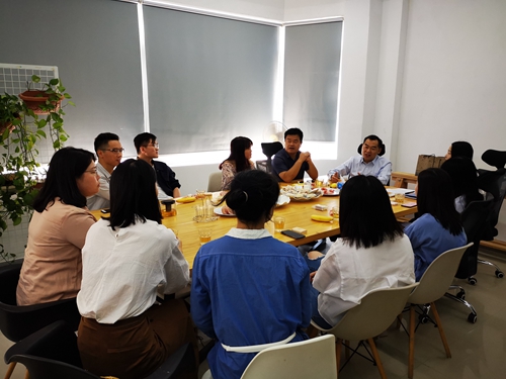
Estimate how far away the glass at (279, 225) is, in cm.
240.8
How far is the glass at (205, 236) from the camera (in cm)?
218.6
